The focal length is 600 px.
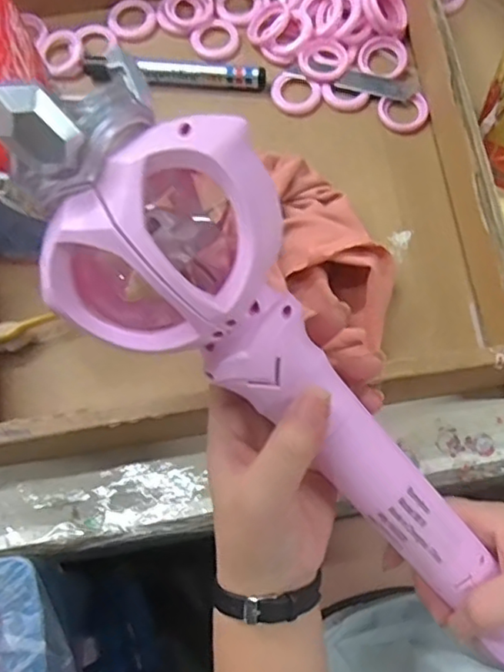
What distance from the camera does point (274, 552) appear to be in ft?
0.893

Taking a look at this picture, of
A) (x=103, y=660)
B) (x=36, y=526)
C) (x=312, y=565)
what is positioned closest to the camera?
(x=312, y=565)

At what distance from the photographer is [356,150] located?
46.7cm

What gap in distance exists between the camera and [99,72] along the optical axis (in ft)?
1.690

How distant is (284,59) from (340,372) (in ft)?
1.030

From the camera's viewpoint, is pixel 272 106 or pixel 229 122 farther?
pixel 272 106

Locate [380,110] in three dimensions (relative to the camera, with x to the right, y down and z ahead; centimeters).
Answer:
(9.9, -16.7, 47.6)

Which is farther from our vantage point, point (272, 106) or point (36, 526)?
point (272, 106)

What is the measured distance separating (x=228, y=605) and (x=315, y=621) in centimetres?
5.6

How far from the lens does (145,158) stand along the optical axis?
0.724ft

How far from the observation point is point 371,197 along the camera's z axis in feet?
1.488

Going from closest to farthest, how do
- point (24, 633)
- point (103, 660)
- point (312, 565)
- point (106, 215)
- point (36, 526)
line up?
point (106, 215), point (312, 565), point (24, 633), point (36, 526), point (103, 660)

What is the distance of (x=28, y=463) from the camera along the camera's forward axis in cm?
40.2

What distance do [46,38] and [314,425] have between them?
42.3 centimetres

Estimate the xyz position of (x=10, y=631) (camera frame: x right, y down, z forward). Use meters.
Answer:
(-0.139, 0.171, 0.339)

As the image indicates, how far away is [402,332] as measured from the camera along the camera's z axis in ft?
1.341

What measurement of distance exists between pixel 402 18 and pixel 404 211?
16.5 centimetres

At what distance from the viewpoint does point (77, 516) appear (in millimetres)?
385

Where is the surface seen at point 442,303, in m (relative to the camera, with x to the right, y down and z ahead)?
(0.133, -0.021, 0.412)

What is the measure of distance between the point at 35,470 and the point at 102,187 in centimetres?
23.9

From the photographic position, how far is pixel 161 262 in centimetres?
22.0

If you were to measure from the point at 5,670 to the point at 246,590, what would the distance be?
16.2cm

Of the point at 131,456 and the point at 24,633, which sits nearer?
the point at 24,633
